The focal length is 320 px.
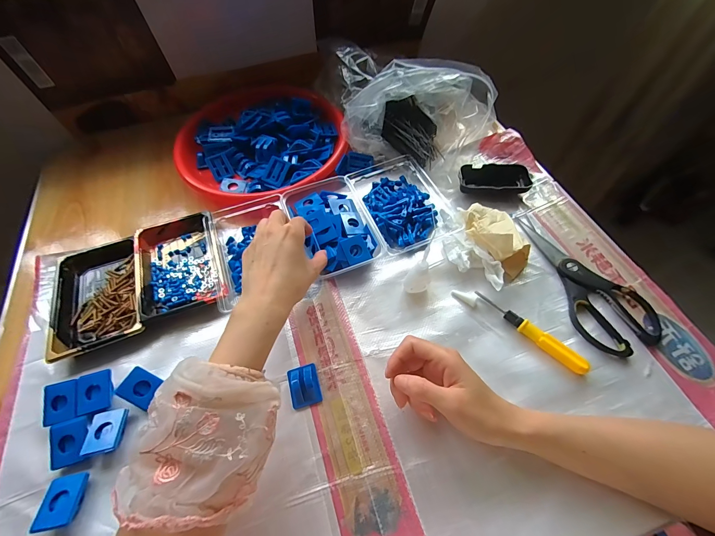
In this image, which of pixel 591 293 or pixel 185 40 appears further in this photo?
pixel 185 40

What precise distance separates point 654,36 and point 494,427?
49.83 inches

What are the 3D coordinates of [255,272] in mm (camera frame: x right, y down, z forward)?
(-105, 5, 323)

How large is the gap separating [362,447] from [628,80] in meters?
1.397

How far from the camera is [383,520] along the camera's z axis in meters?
0.300

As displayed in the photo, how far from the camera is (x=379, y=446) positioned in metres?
0.334

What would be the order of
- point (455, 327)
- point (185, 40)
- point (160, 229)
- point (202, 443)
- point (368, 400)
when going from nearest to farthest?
point (202, 443)
point (368, 400)
point (455, 327)
point (160, 229)
point (185, 40)

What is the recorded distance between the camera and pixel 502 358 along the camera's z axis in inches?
14.97

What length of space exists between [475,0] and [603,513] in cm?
91.4

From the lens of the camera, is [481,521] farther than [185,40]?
No

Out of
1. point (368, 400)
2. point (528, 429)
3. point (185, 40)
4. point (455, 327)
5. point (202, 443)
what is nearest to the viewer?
point (202, 443)

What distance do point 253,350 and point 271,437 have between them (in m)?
0.073

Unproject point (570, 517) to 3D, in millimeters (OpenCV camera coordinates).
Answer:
(198, 232, 295)

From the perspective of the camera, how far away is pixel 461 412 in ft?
0.944

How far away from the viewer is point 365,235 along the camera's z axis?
1.494 ft

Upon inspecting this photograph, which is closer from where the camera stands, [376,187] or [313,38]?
[376,187]

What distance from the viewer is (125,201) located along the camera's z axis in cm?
54.4

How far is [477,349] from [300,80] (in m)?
0.594

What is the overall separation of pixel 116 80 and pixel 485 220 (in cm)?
72.5

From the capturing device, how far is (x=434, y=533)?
29.5 centimetres

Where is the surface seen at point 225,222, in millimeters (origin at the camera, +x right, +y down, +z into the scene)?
(-212, -72, 507)

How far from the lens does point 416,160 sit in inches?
20.58

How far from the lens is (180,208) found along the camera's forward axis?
0.529 meters
